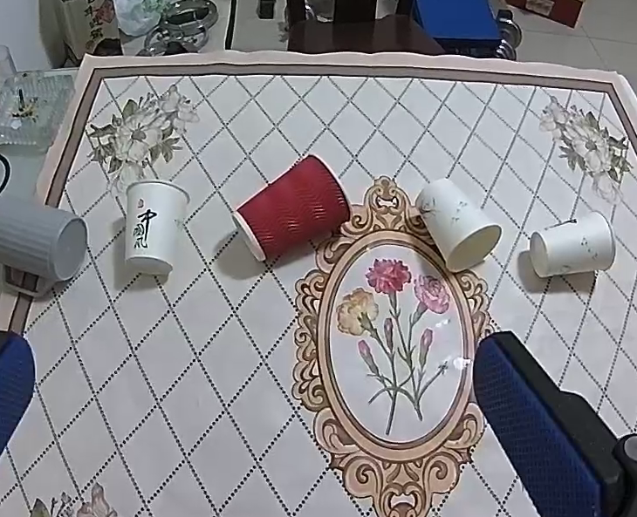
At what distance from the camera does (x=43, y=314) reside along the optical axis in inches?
21.27

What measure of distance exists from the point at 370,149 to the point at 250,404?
0.354 metres

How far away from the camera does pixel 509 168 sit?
0.674 metres

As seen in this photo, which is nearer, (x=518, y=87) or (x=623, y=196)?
(x=623, y=196)

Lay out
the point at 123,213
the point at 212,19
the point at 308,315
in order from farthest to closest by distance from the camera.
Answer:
the point at 212,19, the point at 123,213, the point at 308,315

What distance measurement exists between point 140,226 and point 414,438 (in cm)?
35.1

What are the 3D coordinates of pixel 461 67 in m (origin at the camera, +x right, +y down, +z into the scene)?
(0.227, -0.286, 0.771)

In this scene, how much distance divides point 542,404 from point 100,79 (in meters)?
0.787

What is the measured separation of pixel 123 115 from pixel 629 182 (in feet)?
2.393

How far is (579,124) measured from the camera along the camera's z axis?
72.5 cm

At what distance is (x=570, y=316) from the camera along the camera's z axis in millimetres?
572

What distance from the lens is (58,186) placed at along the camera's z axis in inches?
24.63

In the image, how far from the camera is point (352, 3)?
1280mm

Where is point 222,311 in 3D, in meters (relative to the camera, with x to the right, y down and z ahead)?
(-0.100, 0.057, 0.560)

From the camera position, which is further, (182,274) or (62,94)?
(62,94)

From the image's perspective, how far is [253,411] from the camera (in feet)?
1.667

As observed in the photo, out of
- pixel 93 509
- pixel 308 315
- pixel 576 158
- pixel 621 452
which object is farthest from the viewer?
pixel 576 158

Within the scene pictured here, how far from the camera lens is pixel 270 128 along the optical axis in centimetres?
68.9

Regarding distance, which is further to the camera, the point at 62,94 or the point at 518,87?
the point at 518,87

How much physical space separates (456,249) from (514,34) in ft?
5.444

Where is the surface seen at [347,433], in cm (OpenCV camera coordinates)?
(3.1, 17.0, 50.2)

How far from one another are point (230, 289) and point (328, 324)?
111 mm

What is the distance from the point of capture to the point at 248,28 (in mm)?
1903
